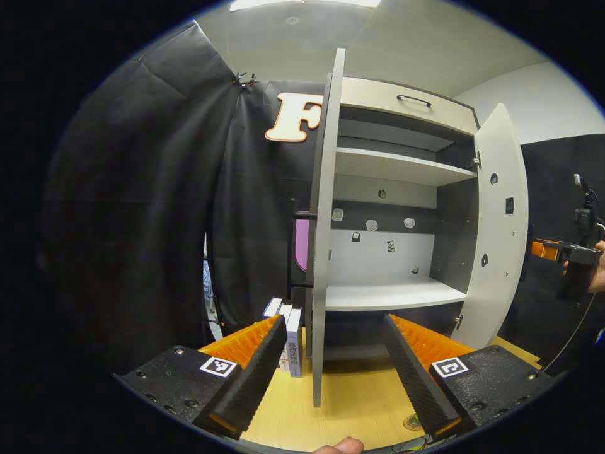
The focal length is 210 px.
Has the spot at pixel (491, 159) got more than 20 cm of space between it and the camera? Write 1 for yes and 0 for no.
1
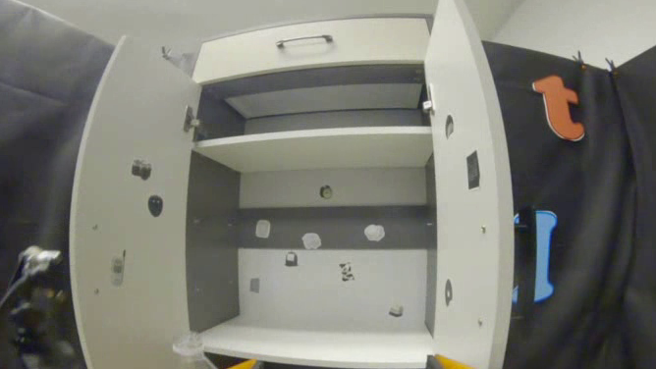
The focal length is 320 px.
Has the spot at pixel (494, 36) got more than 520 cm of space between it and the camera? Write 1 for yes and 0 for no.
0
